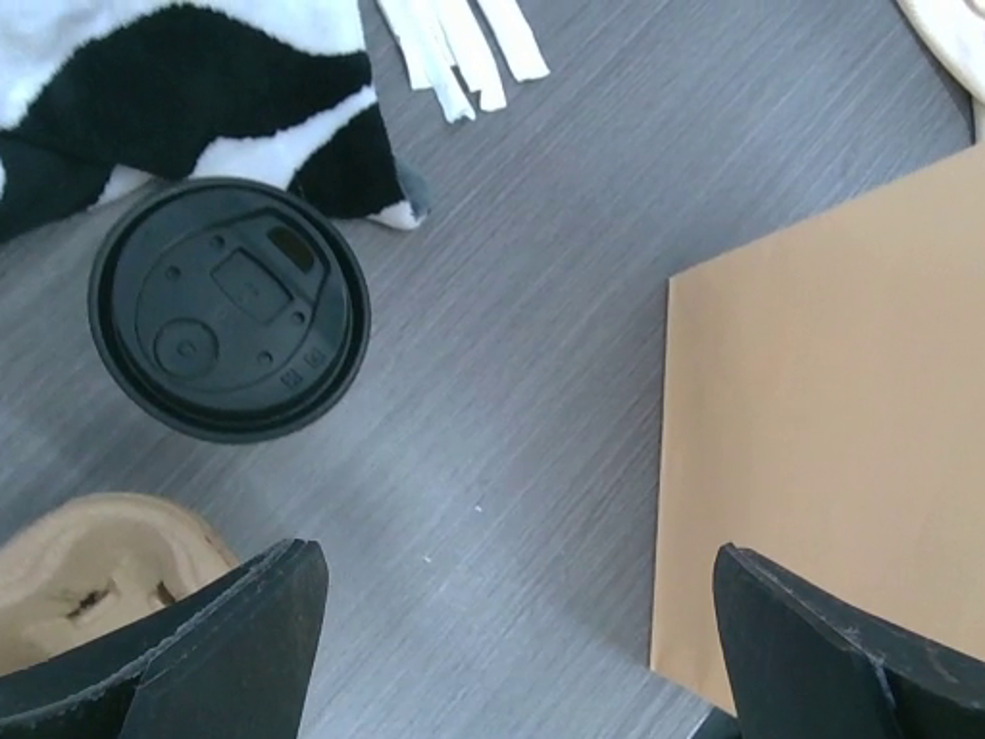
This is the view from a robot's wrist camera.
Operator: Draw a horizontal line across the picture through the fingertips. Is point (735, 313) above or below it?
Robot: Point (735, 313) appears above the fingertips in the picture.
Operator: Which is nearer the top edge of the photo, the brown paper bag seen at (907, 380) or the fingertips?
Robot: The brown paper bag seen at (907, 380) is nearer the top of the photo than the fingertips.
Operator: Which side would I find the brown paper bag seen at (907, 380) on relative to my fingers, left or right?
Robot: Right for the brown paper bag.
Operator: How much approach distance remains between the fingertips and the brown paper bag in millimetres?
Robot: About 96 mm along the axis.
